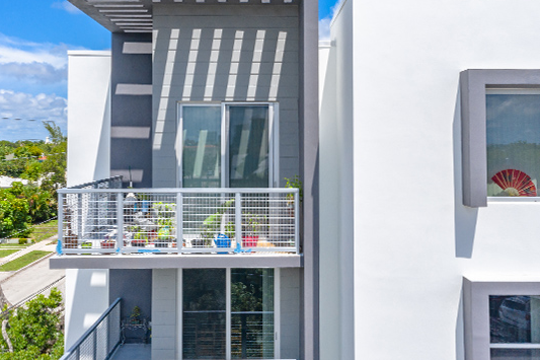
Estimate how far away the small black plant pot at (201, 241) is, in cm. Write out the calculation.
Opposite edges: (190, 243), (211, 241)
Real size ~ 33.2 cm
Size in the image = sqrt((211 - 190)**2 + (243 - 241)**2) = 21 px
Focal length ~ 420 px
Depth = focal length * real size / size in the image = 420 * 33.2 / 21 = 664.0 cm
